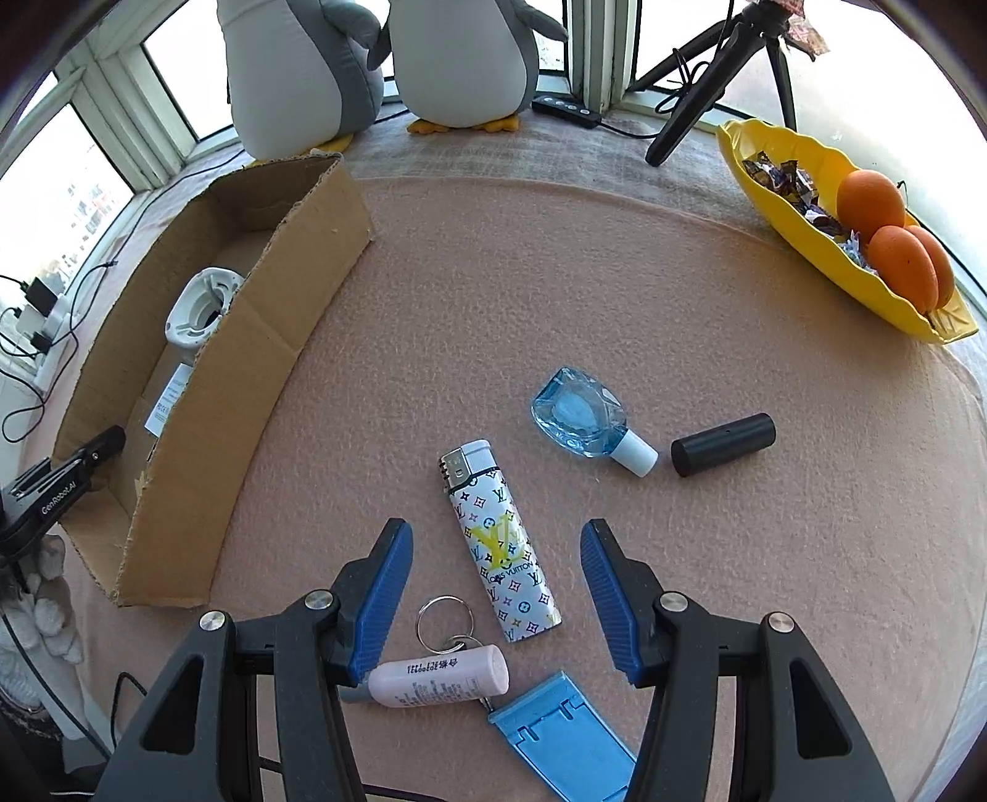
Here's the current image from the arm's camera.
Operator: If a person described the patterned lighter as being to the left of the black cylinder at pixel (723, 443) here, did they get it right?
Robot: Yes.
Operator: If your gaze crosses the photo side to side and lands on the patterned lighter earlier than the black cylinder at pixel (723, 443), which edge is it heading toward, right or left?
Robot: Right.
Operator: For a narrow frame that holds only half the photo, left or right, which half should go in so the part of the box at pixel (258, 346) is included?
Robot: Left.
